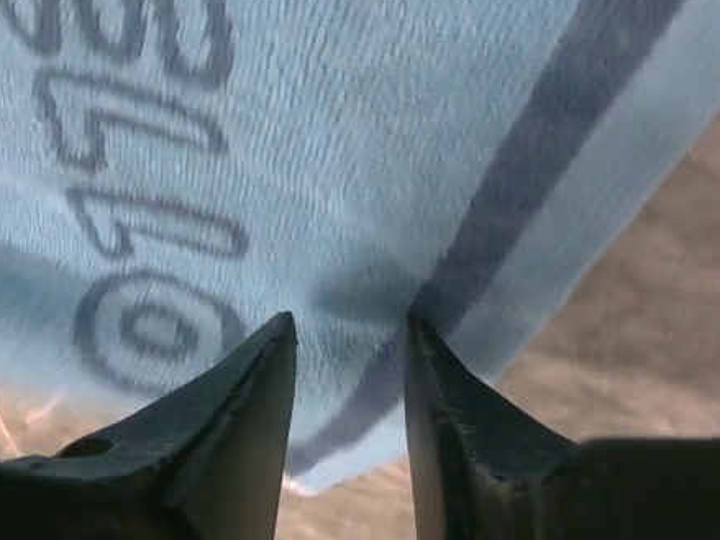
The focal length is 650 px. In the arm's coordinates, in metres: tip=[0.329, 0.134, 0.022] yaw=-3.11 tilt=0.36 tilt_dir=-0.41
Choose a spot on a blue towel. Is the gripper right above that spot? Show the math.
Blue towel: pixel (158, 104)
Where the gripper would land: (356, 311)
Error right in the picture ≈ -0.041 m
Error up in the picture ≈ 0.048 m
Picture right, in the arm's axes = (cos(yaw), sin(yaw)) = (cos(-3.11), sin(-3.11)) = (-1.000, -0.032)
Picture up, in the arm's axes = (-sin(yaw), cos(yaw)) = (0.032, -1.000)
Move = error right · picture right + error up · picture up = -0.041 · (-1.000, -0.032) + 0.048 · (0.032, -1.000) = (0.043, -0.047) m
Target = tip + move = (0.329, 0.134) + (0.043, -0.047) = (0.372, 0.087) m
Length of the move = √(0.043² + (-0.047)²) = 0.064 m
Lined up (within 0.02 m)? 0.064 ≥ 0.02, so no
